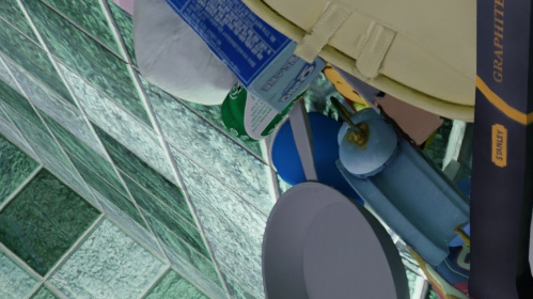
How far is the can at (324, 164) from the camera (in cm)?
95.6
